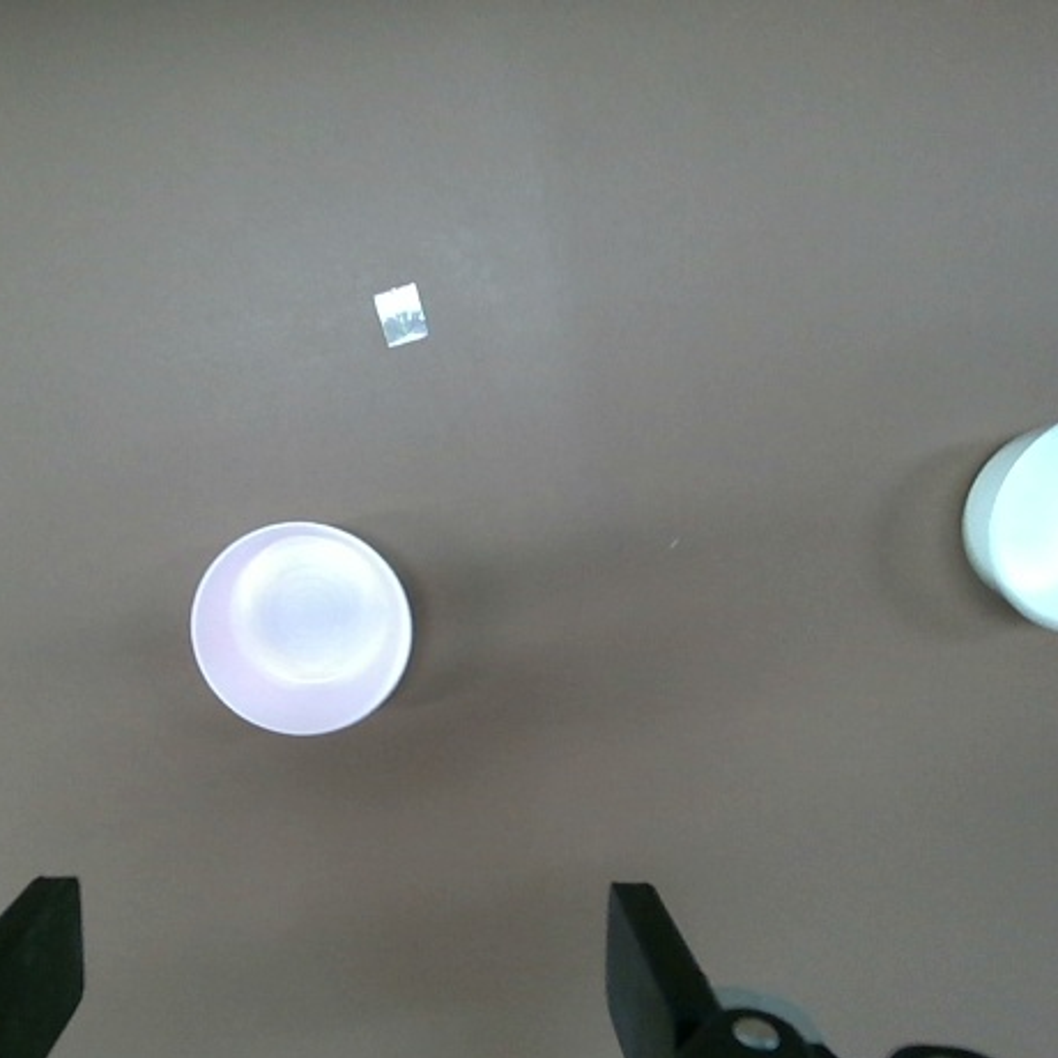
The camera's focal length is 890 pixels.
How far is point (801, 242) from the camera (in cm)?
48.3
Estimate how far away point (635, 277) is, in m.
0.486
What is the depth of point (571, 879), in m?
0.548
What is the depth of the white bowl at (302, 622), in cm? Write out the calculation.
Real size: about 12.3 cm
Edge pixels: (192, 629), (410, 629)
Size in the image = 410 - 192 = 218 px
Distance = focal length * real size / size in the image = 890 * 12.3 / 218 = 50.2 cm
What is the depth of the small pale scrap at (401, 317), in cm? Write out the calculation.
Real size: about 3.0 cm
Edge pixels: (393, 288), (409, 341)
Size in the image = sqrt((409 - 393)^2 + (341 - 288)^2) = 55 px
Distance = focal length * real size / size in the image = 890 * 3.0 / 55 = 48.5 cm
